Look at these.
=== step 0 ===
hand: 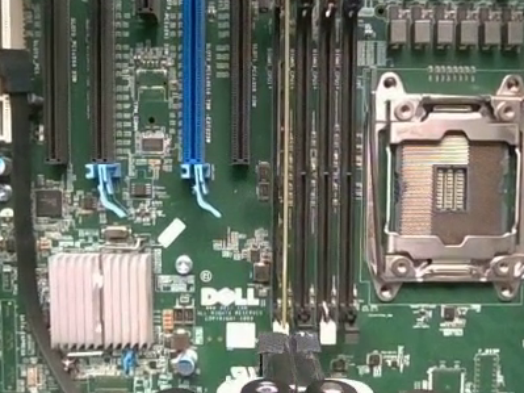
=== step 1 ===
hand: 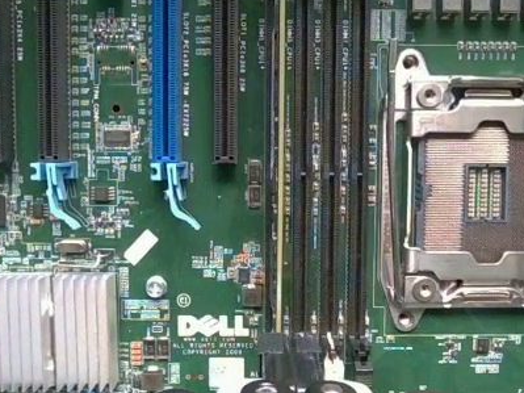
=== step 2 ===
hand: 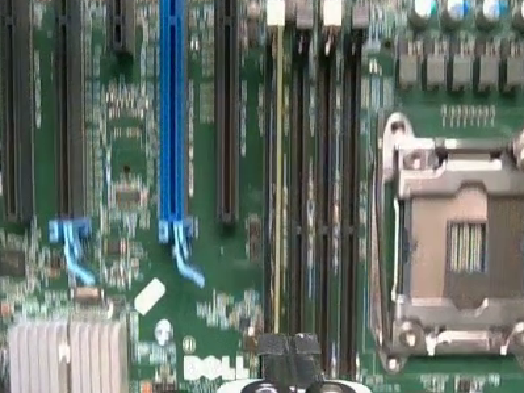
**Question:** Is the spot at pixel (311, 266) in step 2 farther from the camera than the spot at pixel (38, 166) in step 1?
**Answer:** Yes

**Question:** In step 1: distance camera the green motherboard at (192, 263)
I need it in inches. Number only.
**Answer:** 7.6

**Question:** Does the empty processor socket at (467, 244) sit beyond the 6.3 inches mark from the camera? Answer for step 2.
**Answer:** Yes

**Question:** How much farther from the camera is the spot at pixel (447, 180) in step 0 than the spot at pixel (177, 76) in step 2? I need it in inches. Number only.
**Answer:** 1.6

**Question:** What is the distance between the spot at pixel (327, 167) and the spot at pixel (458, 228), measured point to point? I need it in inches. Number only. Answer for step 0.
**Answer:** 2.6

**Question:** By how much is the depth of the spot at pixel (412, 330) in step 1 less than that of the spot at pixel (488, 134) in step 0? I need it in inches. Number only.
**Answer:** 1.4

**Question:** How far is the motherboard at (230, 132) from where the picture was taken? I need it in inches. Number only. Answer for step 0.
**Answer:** 9.3

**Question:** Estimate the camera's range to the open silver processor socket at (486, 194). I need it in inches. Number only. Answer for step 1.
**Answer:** 7.6

